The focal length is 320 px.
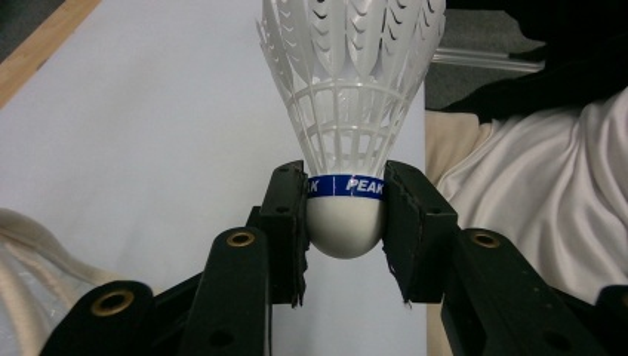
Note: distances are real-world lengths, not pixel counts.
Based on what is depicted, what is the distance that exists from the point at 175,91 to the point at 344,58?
14.20 inches

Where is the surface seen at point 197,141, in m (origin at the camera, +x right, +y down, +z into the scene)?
(-0.123, -0.039, 0.344)

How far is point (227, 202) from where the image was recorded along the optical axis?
30.3 centimetres

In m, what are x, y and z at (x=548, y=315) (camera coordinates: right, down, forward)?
(0.038, 0.022, 0.051)

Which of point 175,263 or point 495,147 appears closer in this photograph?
point 175,263

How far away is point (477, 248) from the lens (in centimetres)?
6.7

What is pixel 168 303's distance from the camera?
66 millimetres

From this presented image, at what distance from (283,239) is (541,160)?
318 millimetres

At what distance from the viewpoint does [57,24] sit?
51.7 cm

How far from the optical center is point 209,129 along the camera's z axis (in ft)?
1.158

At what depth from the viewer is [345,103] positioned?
8.6 cm

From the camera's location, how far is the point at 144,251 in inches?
11.07

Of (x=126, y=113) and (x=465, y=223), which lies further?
(x=126, y=113)

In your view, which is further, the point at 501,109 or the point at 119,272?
the point at 501,109

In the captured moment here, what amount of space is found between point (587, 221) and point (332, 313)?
0.674 feet

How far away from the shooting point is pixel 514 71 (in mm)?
1281

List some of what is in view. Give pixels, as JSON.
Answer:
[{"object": "blue band", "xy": [344, 184]}]

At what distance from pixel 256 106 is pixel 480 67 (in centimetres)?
124.0
